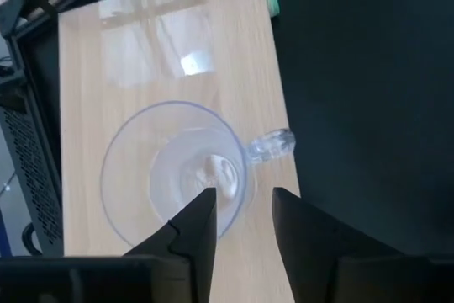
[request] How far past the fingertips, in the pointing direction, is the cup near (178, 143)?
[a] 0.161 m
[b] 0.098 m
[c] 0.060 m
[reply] b
